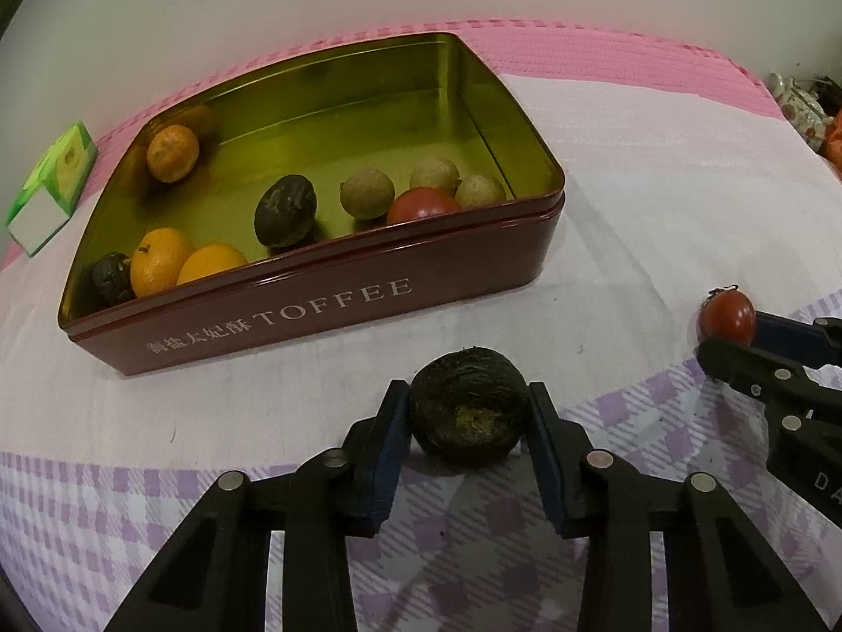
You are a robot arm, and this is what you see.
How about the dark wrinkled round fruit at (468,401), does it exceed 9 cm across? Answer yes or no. no
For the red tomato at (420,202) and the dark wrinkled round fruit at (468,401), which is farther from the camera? Looks like the red tomato.
